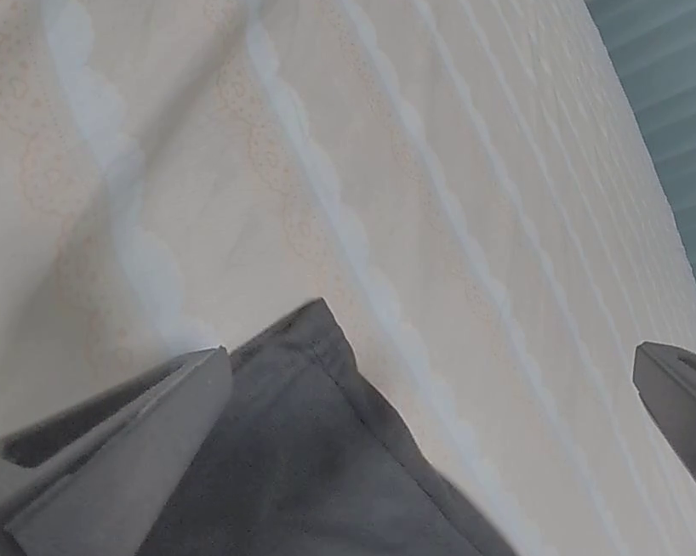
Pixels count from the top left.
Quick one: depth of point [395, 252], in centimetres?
19.7 cm

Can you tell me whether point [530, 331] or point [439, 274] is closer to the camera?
point [439, 274]

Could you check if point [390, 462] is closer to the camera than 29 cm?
yes

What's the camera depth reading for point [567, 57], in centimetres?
51.2 cm

